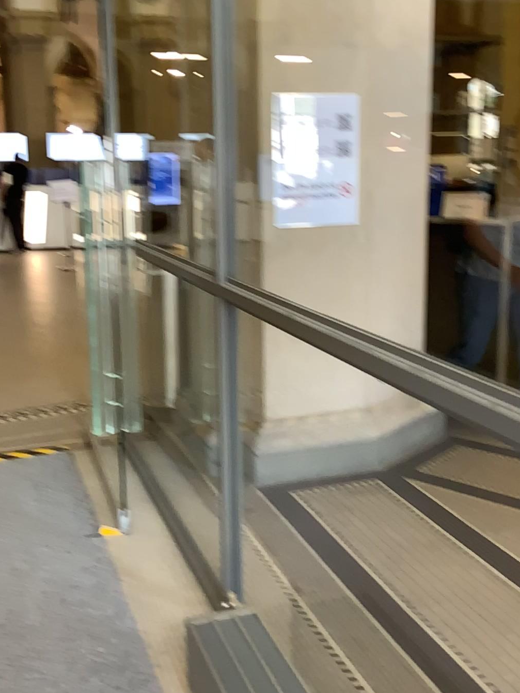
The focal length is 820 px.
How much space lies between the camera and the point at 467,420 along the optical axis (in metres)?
1.29

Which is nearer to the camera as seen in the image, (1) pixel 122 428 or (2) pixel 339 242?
(1) pixel 122 428

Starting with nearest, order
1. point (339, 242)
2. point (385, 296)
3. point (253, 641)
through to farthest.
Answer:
1. point (253, 641)
2. point (339, 242)
3. point (385, 296)

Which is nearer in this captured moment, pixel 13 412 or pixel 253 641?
pixel 253 641

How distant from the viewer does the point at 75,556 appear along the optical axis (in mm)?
3220

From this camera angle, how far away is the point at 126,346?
349 centimetres

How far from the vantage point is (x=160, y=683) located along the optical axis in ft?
7.99

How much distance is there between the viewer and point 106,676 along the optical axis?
2.48 m

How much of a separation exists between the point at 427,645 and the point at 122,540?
1.37m

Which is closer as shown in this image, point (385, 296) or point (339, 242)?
point (339, 242)

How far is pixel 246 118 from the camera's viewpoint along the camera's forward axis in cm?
386

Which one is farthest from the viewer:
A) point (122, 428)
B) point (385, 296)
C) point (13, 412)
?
point (13, 412)

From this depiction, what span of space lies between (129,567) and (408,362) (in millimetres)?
1983

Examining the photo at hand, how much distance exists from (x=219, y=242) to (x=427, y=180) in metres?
2.24

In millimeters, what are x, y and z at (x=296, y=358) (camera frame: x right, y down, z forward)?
(176, 58, 4005)

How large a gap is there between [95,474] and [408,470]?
1.53 meters

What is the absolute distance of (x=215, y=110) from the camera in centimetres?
340

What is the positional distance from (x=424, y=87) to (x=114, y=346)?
2197 mm

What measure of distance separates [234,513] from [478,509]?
55.7 inches

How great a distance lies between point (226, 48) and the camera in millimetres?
3642

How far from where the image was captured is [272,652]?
2.09 metres

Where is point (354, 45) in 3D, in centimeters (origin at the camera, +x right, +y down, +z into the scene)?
(44, -141, 380)

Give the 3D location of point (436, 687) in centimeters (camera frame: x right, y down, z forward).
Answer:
(48, 94, 234)
